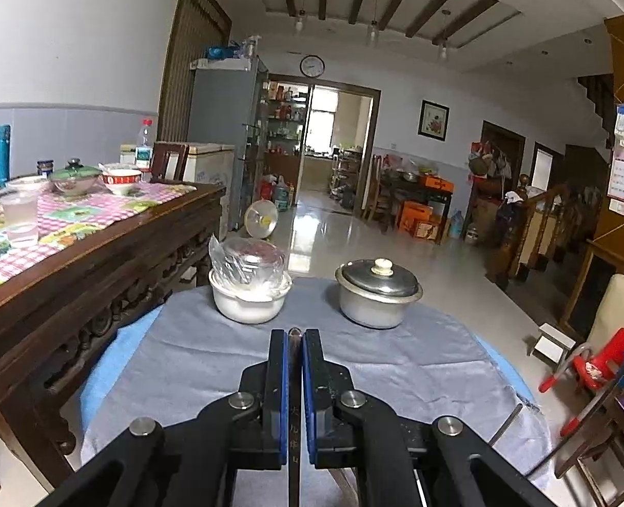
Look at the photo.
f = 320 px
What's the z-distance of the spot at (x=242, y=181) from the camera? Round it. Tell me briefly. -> Estimated at 312 cm.
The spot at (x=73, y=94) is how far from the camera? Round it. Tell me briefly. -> That's 118 cm.
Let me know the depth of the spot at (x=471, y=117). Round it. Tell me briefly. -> Estimated at 442 cm.
